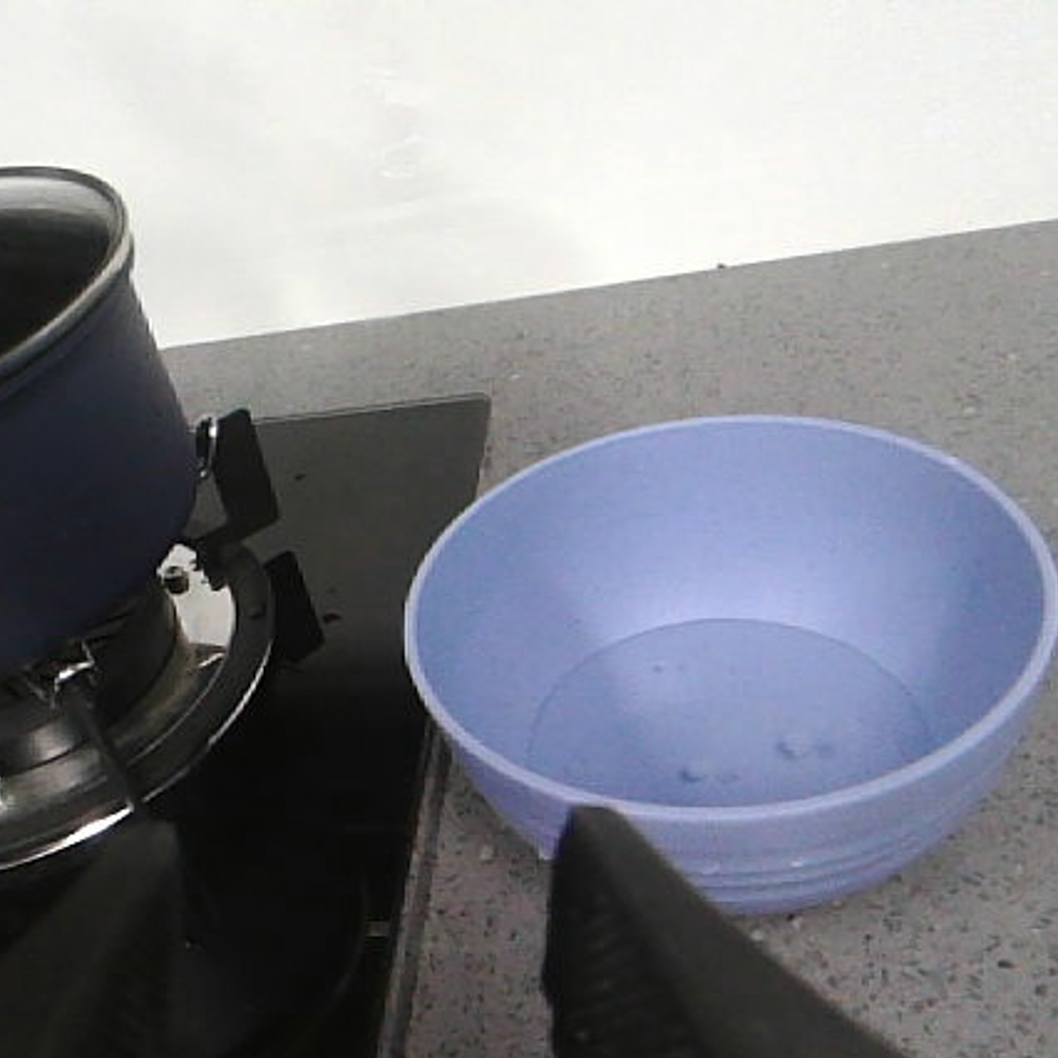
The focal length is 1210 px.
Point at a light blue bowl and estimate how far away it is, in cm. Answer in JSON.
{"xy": [758, 634], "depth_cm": 36.0}
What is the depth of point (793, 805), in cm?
23.4
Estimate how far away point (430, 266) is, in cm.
60.9
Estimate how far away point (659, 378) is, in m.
0.514
